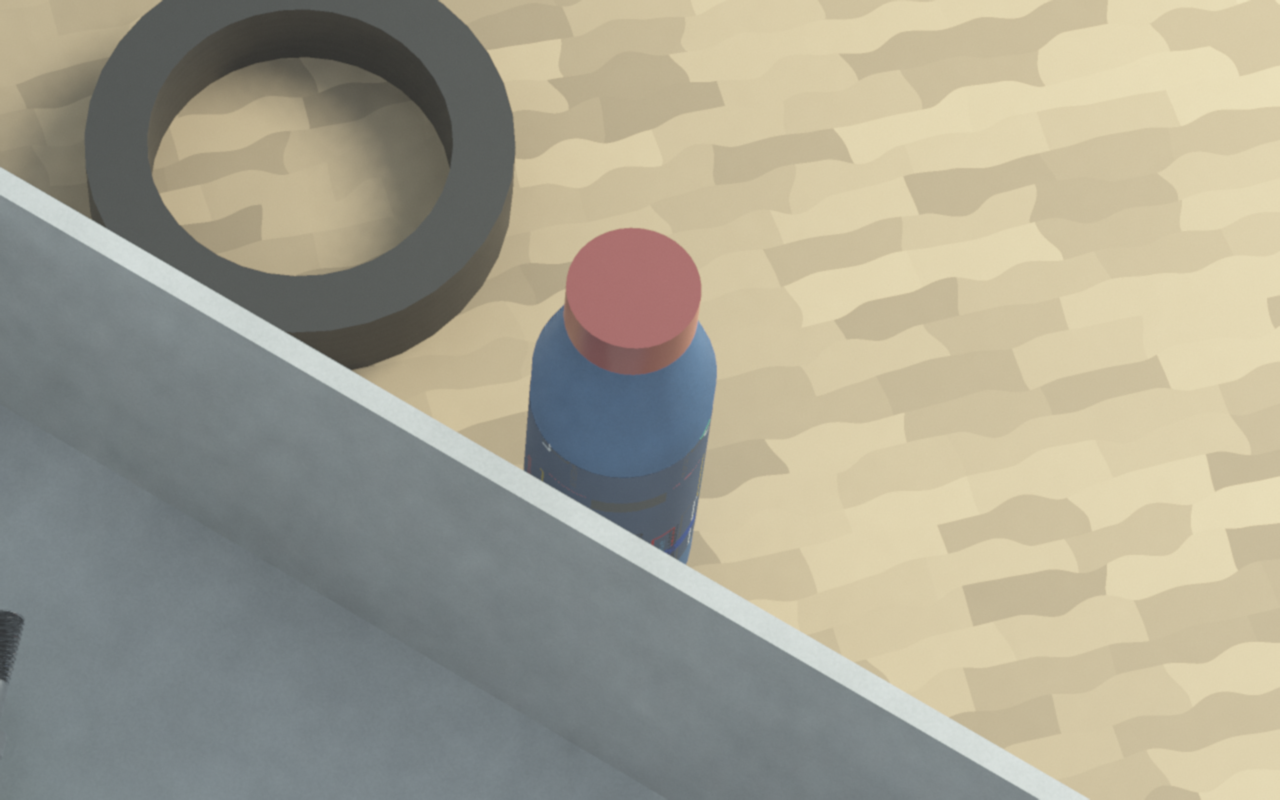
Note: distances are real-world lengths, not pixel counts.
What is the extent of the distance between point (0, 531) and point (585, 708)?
15.3cm

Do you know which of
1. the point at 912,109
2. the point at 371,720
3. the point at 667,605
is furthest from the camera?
the point at 912,109

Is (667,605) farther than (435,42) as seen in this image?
No

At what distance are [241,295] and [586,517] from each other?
0.162 m

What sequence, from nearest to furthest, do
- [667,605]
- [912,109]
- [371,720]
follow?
1. [667,605]
2. [371,720]
3. [912,109]

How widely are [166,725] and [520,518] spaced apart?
0.134m

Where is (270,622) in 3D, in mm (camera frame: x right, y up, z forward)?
(-89, -54, 1138)

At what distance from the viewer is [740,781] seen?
1.089 m

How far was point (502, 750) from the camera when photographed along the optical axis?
1127mm

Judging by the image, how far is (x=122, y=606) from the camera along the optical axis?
1.138 metres

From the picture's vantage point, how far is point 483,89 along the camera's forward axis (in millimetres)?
1183

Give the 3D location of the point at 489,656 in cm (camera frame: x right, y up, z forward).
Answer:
(-3.6, -6.1, 111.3)

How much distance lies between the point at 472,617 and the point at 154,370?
9.4 cm

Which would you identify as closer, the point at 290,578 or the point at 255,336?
the point at 255,336

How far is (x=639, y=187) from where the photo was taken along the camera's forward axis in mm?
1200

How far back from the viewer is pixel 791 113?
47.72 inches

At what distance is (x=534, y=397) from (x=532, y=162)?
14.0cm

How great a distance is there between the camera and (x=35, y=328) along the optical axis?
1.106 m

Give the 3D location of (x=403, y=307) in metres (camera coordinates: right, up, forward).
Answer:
(-0.058, 0.023, 1.154)

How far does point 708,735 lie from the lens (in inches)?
42.41

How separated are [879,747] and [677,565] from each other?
0.196 ft

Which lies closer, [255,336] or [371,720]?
[255,336]

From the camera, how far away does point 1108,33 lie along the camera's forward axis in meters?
1.228
